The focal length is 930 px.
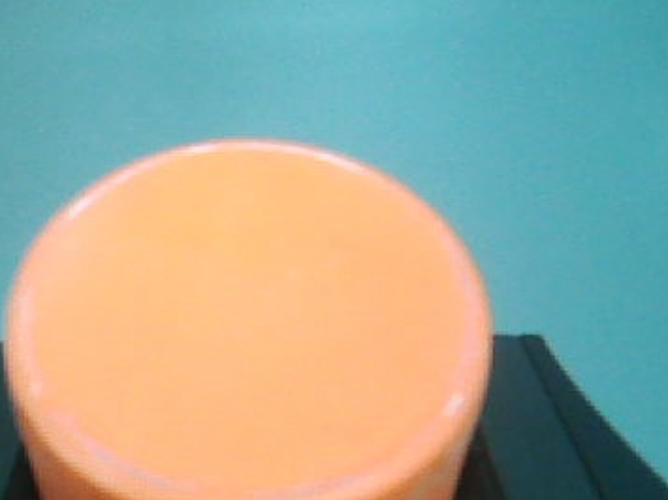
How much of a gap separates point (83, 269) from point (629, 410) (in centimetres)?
130.1

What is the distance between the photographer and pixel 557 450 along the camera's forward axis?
108mm

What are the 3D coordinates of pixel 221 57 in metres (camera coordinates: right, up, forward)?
(-0.207, 0.357, 1.688)

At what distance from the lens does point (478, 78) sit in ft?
5.624

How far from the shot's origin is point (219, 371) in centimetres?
9.9

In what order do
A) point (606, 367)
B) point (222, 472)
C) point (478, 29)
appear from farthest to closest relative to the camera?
point (478, 29)
point (606, 367)
point (222, 472)

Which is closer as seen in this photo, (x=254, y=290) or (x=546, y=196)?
(x=254, y=290)

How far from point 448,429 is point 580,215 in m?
1.445

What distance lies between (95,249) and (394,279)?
35 millimetres

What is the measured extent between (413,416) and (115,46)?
5.560 feet

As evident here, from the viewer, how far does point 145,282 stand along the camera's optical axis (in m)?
0.106

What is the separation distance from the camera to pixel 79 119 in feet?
5.091

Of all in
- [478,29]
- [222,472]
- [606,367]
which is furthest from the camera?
[478,29]

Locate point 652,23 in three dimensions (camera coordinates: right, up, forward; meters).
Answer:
(0.607, 0.438, 1.827)

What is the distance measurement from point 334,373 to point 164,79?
1588 millimetres

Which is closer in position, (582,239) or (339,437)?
(339,437)

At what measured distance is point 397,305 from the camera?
105 millimetres

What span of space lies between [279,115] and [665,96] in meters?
0.683

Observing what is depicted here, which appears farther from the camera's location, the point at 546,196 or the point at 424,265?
the point at 546,196

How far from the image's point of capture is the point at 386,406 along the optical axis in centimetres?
9.7

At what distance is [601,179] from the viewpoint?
155.8cm

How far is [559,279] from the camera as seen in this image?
1.409 meters

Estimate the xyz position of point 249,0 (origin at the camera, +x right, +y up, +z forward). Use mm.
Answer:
(-167, 500, 1821)
